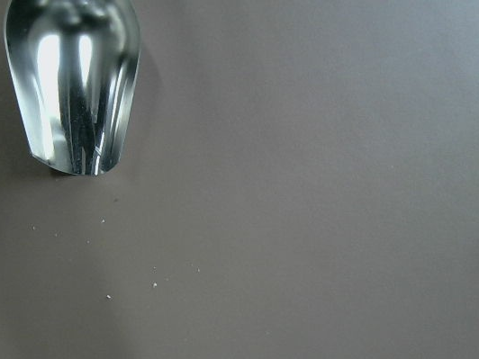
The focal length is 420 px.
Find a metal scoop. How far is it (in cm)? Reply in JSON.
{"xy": [74, 85], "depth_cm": 31.2}
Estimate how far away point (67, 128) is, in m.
0.318
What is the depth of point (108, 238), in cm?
34.5
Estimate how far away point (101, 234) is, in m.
0.344
